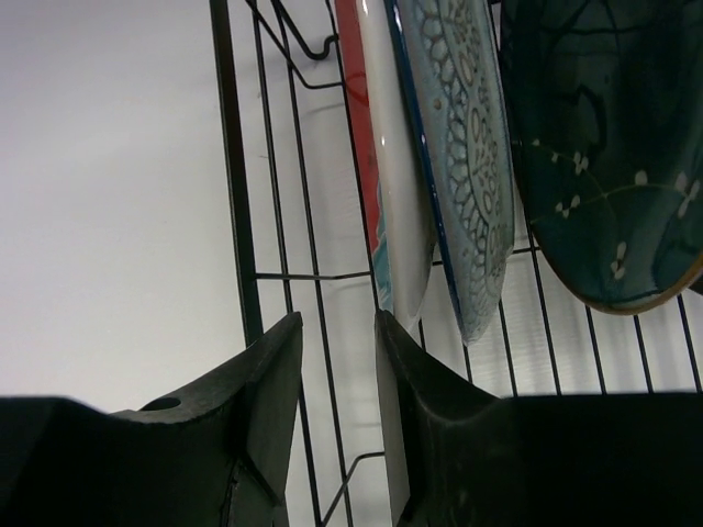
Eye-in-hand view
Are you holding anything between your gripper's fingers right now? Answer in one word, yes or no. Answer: No
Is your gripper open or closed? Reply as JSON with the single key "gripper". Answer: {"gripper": "open"}
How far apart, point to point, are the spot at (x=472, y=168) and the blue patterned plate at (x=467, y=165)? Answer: about 0.1 inches
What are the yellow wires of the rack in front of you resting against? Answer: The rack's wires are black, not yellow, and there is a white surface behind them.
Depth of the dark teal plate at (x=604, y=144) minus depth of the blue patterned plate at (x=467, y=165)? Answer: about 3.5 inches
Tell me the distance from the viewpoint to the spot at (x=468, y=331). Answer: about 5.6 inches
